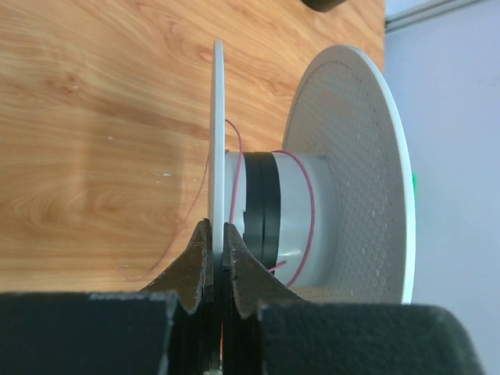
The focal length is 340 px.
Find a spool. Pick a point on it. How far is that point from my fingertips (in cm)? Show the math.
Where the fingertips would meet: pixel (218, 230), depth: about 14.9 cm
Spool: pixel (345, 141), depth: about 16.7 cm
Ahead = object depth - fingertip depth = 16.7 - 14.9 = 1.8 cm
Right of the fingertips: about 6.3 cm
Down from the fingertips: about -4.2 cm
Straight-line distance = sqrt(ahead^2 + right^2 + down^2) = sqrt(1.8^2 + 6.3^2 + (-4.2)^2) = 7.8 cm
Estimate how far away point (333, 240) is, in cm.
17.1
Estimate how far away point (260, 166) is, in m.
0.184
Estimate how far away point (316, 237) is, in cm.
17.4
